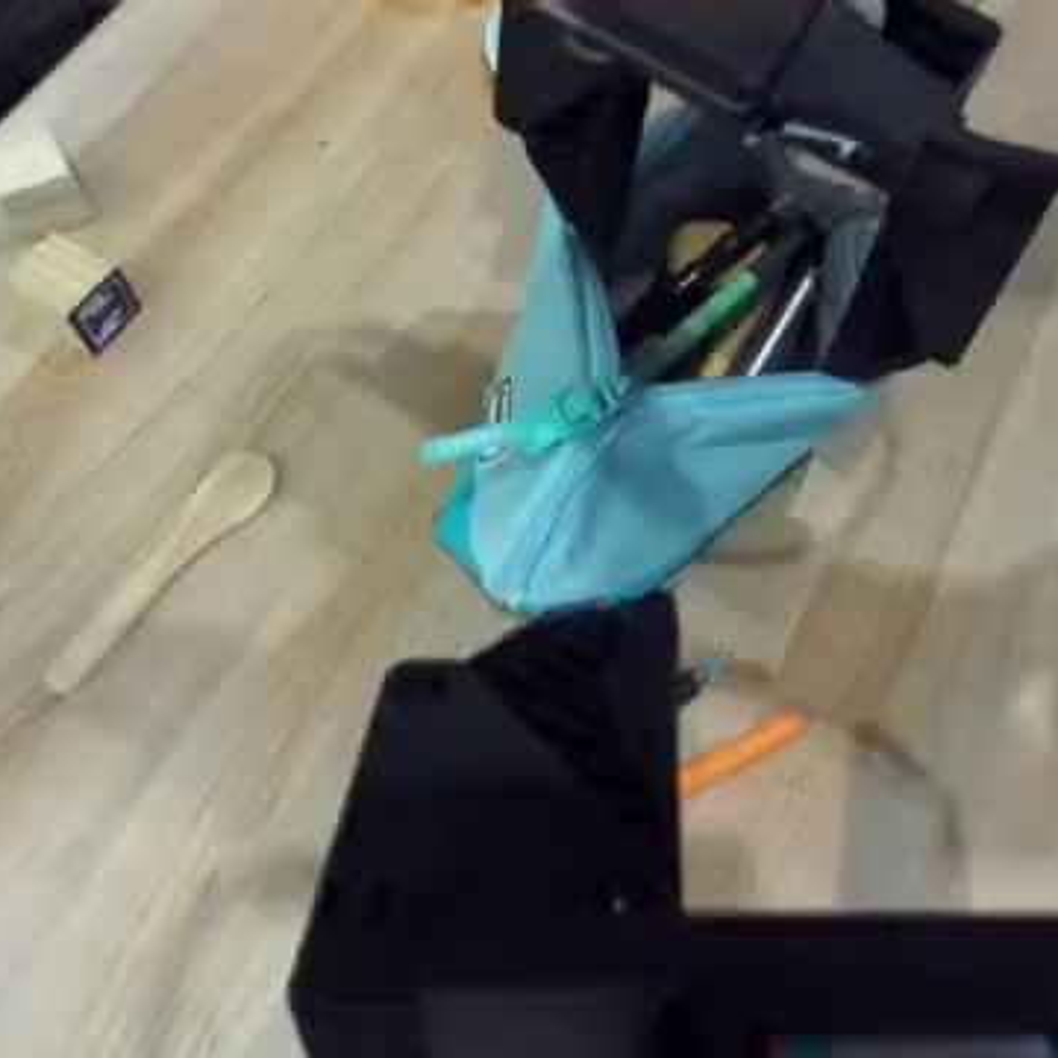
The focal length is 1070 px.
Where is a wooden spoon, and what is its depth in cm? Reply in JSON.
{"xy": [230, 498], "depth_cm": 41.3}
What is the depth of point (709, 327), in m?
0.428
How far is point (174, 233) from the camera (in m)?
0.457
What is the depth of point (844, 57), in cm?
28.1
